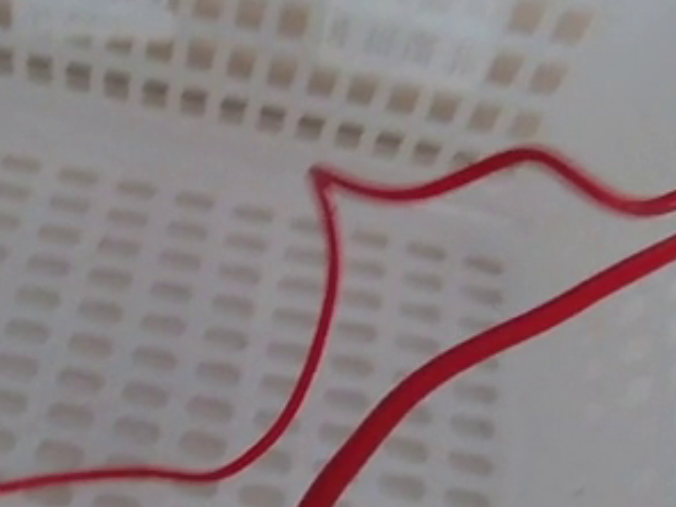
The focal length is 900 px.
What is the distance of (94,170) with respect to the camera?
23.1cm

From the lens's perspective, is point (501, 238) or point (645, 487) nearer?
point (645, 487)

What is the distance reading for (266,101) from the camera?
233 mm

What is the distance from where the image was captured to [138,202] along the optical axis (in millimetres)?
229

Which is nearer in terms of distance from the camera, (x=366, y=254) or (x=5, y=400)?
(x=5, y=400)

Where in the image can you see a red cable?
(451, 371)

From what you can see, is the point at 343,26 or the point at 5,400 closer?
the point at 5,400

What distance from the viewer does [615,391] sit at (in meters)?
0.21

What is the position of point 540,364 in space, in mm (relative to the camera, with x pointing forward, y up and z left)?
(227, -28, -49)

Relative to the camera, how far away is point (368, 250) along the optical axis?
236 mm

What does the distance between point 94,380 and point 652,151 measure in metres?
0.14

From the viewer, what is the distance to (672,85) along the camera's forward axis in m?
0.21

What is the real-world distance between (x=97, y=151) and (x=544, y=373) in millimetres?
127

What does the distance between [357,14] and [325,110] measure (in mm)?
27

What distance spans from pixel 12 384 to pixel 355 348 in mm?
82

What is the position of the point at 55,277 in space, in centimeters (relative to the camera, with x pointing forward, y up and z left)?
(21.4, -0.6, 6.9)

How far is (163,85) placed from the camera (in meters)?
0.23

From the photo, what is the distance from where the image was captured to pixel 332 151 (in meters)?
0.24
